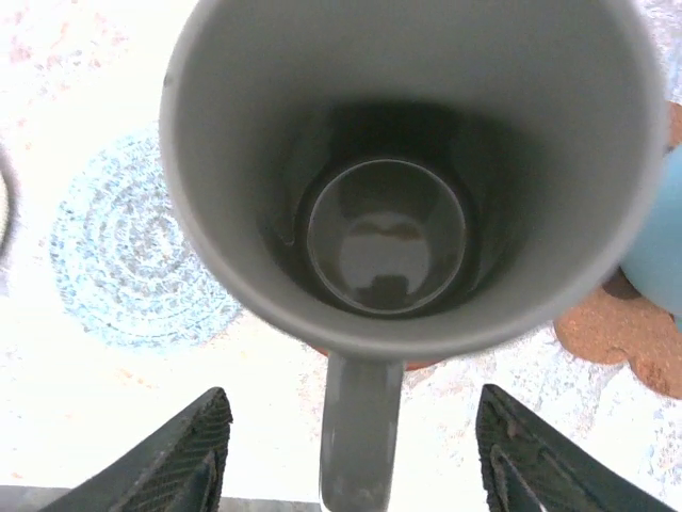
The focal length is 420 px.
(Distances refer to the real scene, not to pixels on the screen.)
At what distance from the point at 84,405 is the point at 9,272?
7.6 cm

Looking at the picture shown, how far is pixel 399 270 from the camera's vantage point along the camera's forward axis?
143 millimetres

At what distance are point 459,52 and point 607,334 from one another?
14.2cm

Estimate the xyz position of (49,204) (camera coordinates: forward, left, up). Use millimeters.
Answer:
(203, 146, 26)

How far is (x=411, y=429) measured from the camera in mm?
177

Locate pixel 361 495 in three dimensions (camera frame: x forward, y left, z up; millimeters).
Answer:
(81, -3, -47)

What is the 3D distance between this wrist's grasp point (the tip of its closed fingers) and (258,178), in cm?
5.9

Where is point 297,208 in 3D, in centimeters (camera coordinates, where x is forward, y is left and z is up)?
(14.2, 1.6, 1.6)

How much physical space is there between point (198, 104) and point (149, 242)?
5.39 inches

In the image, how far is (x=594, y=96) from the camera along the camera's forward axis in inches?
2.64

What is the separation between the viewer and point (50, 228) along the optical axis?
20.2 cm

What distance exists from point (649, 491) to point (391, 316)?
0.134 meters

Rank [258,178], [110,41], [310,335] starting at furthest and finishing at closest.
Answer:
[110,41], [258,178], [310,335]

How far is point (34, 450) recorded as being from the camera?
7.36 inches

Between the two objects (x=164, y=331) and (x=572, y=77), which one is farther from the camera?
(x=164, y=331)

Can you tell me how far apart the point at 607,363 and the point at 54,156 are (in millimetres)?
274

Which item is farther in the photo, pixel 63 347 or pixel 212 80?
pixel 63 347

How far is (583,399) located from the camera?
17.3cm

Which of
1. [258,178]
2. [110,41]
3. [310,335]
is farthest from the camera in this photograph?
[110,41]

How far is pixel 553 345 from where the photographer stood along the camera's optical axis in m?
0.177

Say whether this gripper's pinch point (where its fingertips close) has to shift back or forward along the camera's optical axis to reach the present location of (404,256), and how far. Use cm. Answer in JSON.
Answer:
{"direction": "forward", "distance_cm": 4.8}

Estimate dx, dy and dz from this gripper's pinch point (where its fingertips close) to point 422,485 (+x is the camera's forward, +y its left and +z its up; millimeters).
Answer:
(78, -30, -61)

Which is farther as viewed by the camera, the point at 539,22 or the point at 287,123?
the point at 287,123

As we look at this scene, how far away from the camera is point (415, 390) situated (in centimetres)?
17.9

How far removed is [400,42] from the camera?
0.297 feet

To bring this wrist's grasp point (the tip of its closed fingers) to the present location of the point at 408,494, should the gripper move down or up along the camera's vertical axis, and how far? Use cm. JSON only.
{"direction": "down", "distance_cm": 6.5}

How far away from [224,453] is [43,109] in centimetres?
21.1
